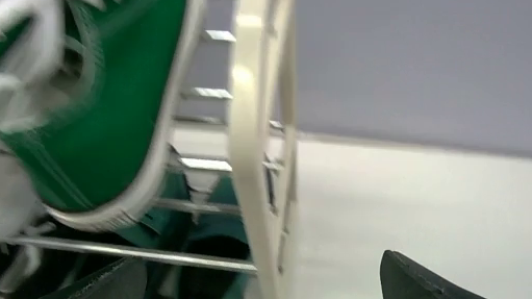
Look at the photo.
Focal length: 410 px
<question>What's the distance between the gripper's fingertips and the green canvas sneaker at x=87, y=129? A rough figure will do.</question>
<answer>around 4 in</answer>
